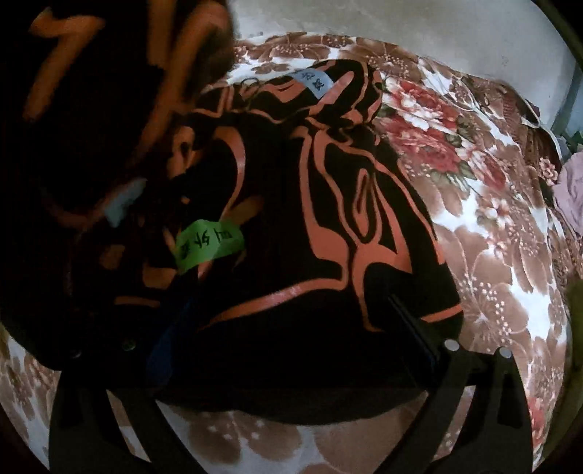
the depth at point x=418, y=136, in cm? Close to 29.4 centimeters.
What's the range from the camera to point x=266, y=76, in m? Depth: 0.370 meters.
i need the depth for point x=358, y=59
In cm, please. Its depth is about 38.1 centimeters.
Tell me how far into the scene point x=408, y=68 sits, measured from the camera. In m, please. Approximately 0.367 meters.
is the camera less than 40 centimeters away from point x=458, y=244 yes
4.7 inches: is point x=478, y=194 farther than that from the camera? yes
